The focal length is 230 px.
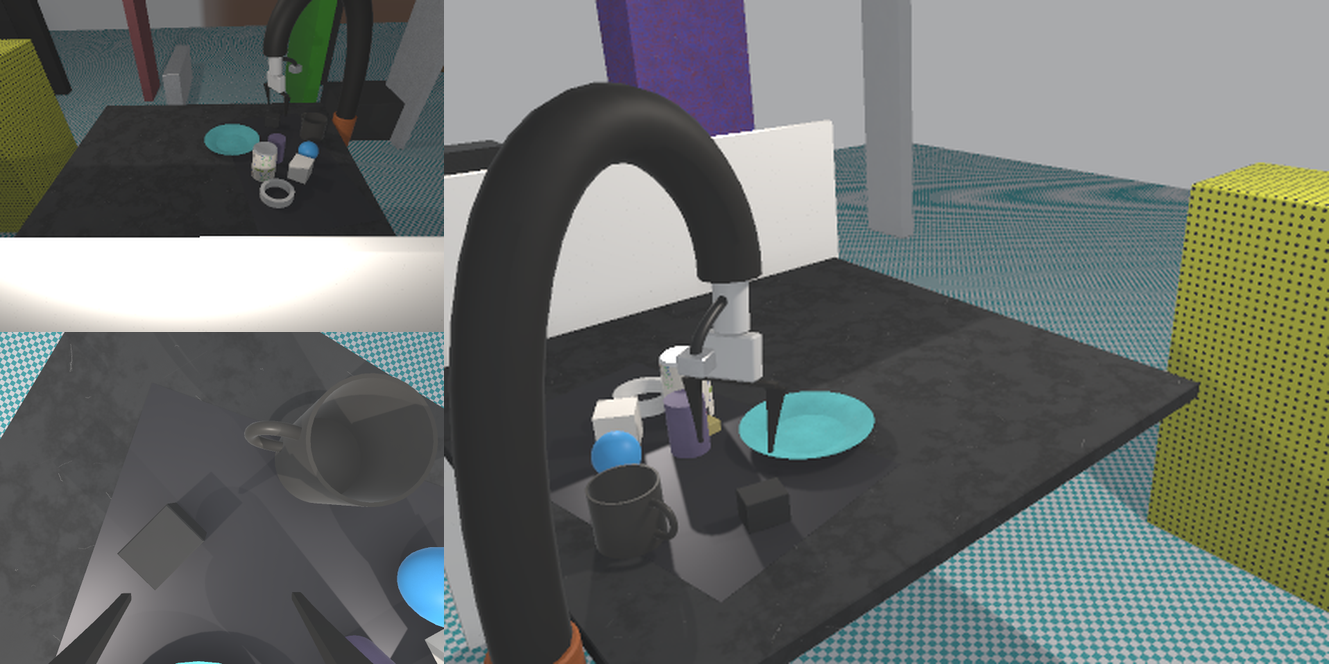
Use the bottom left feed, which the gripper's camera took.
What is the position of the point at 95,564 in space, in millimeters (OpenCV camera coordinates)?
(-124, 65, 221)

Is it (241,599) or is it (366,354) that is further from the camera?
(366,354)

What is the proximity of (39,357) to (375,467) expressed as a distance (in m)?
1.141

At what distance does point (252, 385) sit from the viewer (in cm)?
22.3

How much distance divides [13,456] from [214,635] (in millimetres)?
263

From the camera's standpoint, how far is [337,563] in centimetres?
22.6

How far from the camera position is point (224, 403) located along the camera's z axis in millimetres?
223

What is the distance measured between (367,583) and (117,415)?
300 millimetres

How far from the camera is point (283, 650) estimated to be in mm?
226

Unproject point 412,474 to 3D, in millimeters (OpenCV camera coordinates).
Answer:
(132, -17, 156)

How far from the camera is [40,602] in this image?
0.221 m

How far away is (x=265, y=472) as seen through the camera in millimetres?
224

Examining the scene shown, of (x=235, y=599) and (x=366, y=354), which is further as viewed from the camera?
(x=366, y=354)

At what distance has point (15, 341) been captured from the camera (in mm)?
832

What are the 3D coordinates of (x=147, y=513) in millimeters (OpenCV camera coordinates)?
(-73, 15, 222)

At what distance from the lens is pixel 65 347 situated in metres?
0.219

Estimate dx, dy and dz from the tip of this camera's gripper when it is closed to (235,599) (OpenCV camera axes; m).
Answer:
(0.019, 0.044, 0.090)

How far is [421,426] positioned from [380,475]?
46mm

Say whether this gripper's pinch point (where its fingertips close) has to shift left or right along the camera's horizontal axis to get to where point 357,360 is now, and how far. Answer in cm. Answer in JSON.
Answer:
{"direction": "right", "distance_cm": 14.1}

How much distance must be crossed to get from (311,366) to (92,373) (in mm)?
216

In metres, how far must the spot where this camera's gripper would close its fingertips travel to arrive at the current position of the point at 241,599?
0.103

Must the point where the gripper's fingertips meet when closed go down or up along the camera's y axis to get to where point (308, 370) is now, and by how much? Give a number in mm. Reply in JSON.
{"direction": "up", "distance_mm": 185}

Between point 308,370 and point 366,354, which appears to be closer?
point 308,370

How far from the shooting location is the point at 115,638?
22.2cm

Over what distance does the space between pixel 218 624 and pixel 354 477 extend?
0.198 metres
